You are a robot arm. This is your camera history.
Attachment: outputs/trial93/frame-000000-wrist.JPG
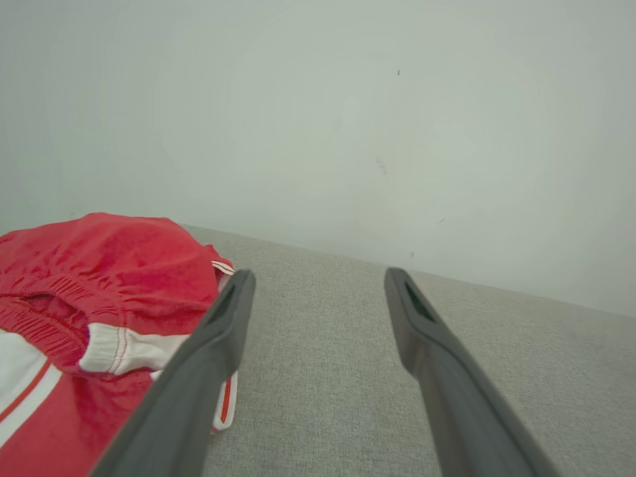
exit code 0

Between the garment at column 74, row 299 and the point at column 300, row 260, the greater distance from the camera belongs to the point at column 300, row 260.
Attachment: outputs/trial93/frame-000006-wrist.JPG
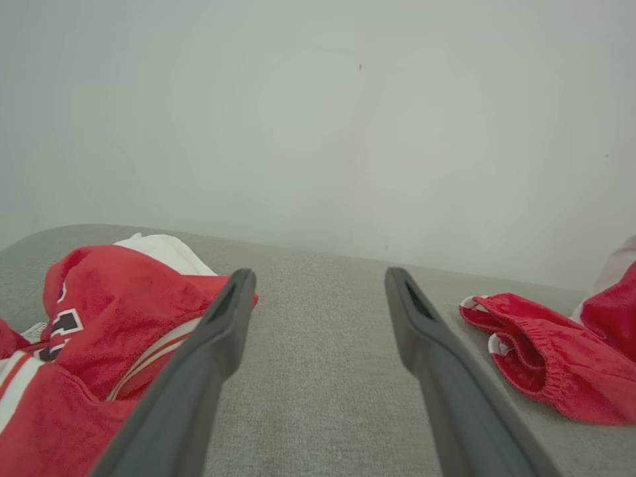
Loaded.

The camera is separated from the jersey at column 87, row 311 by 6.7 inches.
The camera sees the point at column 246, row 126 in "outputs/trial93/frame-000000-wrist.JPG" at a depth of 23.7 inches.
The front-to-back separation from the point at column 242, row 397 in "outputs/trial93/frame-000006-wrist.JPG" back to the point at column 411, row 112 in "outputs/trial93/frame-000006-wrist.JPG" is 15.9 inches.
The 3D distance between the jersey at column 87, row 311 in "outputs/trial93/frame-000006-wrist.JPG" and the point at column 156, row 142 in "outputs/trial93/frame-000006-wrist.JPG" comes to 19.8 inches.
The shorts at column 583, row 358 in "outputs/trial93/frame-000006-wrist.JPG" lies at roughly 9.3 inches from the camera.
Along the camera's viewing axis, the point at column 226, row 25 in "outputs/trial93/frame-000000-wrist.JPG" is 21.4 inches out.
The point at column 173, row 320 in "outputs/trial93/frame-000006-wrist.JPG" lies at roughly 7.6 inches from the camera.
